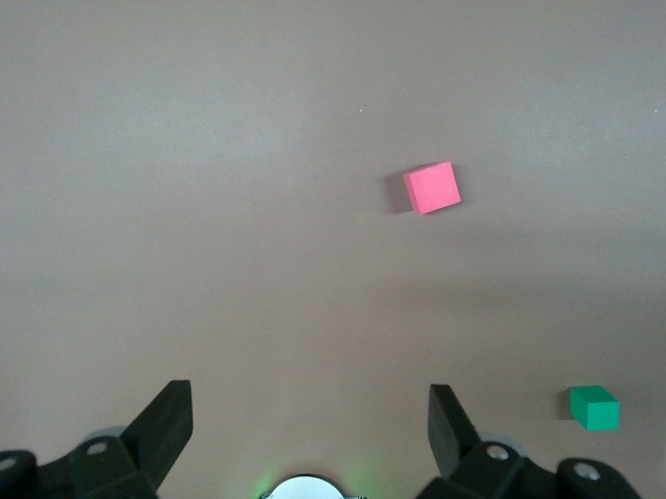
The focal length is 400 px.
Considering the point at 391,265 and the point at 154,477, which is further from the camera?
the point at 391,265

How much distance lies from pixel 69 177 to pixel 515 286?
736mm

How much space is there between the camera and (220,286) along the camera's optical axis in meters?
0.66

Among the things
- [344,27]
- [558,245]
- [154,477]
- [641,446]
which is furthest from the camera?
[641,446]

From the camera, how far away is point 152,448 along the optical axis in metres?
0.12

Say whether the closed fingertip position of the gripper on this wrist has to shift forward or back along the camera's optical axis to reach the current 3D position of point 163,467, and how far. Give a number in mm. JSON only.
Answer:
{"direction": "back", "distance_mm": 39}

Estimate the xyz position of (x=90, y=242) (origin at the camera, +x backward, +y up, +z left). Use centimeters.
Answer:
(-65.6, 1.8, 40.4)

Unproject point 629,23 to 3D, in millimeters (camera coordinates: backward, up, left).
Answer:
(-570, 328, -416)

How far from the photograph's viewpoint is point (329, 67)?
593 mm

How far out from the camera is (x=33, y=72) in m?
0.61

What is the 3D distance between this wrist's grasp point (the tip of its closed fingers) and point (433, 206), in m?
0.46

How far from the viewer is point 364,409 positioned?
70.1 centimetres

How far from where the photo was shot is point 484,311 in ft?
2.17

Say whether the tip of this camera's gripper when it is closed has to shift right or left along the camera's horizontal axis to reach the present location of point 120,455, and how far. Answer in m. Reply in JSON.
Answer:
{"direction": "left", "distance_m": 0.044}

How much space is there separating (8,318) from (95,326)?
0.494 ft

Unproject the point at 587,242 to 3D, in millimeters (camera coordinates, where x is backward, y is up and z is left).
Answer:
(-632, 18, -397)

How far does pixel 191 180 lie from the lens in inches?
24.86

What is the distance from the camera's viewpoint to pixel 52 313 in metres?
0.68

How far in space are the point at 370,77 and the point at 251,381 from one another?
53.1cm

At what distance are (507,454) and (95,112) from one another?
0.71 m

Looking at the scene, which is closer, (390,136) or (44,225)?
(390,136)

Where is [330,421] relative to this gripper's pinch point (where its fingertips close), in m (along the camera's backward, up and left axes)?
(-0.544, -0.233, 0.000)

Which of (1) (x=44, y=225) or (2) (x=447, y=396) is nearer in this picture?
(2) (x=447, y=396)

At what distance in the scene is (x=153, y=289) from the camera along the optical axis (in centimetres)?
66.9

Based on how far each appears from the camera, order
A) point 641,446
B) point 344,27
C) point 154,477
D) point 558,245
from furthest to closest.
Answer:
point 641,446
point 558,245
point 344,27
point 154,477

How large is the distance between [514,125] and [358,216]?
271 millimetres

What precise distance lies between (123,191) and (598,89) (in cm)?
74.1
